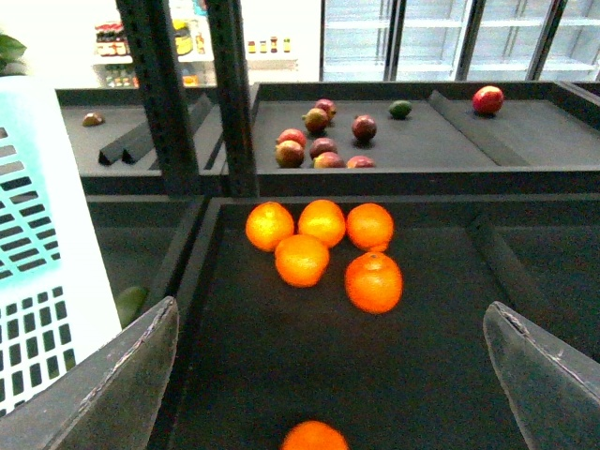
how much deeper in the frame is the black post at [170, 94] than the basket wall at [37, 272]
29.8 cm
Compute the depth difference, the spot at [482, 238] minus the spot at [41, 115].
45.5 cm
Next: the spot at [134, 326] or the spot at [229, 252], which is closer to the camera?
the spot at [134, 326]
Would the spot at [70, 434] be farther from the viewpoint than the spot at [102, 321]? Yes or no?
no
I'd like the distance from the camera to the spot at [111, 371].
7.1 cm
